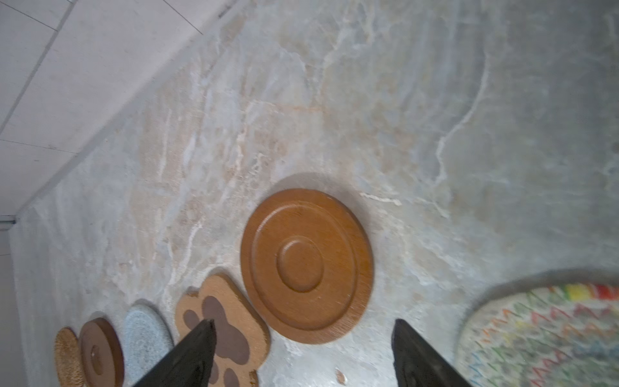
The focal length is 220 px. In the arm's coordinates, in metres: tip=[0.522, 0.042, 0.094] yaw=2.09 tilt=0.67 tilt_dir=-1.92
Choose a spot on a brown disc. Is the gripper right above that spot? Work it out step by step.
Brown disc: at (306, 250)
Going straight down, the gripper lands at: (339, 286)
Error right in the picture ~ -0.027 m
Error up in the picture ~ 0.022 m
Picture right, in the arm's axes = (cos(yaw), sin(yaw)) = (cos(2.09), sin(2.09)) = (-0.496, 0.868)
Picture up, in the arm's axes = (-sin(yaw), cos(yaw)) = (-0.868, -0.496)
Move = error right * picture right + error up * picture up = -0.027 * (-0.496, 0.868) + 0.022 * (-0.868, -0.496) = (-0.006, -0.034) m
New position = tip + move = (0.522, 0.042) + (-0.006, -0.034) = (0.516, 0.008) m
Distance to move = sqrt((-0.006)**2 + (-0.034)**2) = 0.035 m
Lined up (within 0.02 m)? 0.035 >= 0.02, so no
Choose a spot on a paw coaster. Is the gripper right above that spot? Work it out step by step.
Paw coaster: at (218, 302)
Going straight down, the gripper lands at: (339, 286)
Error right in the picture ~ -0.121 m
Error up in the picture ~ -0.031 m
Picture right, in the arm's axes = (cos(yaw), sin(yaw)) = (cos(2.09), sin(2.09)) = (-0.496, 0.868)
Picture up, in the arm's axes = (-sin(yaw), cos(yaw)) = (-0.868, -0.496)
Move = error right * picture right + error up * picture up = -0.121 * (-0.496, 0.868) + (-0.031) * (-0.868, -0.496) = (0.087, -0.090) m
New position = tip + move = (0.522, 0.042) + (0.087, -0.090) = (0.609, -0.048) m
Distance to move = sqrt(0.087**2 + (-0.090)**2) = 0.125 m
Lined up (within 0.02 m)? 0.125 >= 0.02, so no
